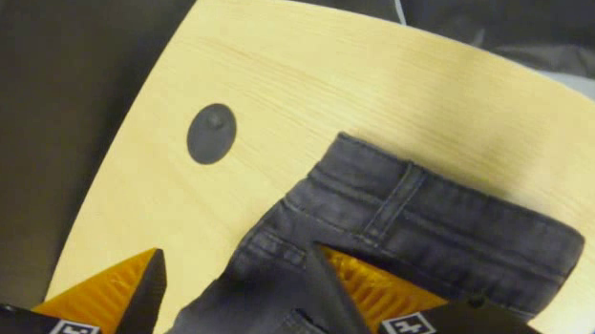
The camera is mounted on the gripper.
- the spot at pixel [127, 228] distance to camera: 29.8 cm
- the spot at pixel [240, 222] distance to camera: 23.4 cm
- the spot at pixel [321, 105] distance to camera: 21.8 cm
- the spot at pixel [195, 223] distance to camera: 25.5 cm
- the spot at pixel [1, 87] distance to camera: 18.4 cm
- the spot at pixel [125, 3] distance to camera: 24.6 cm
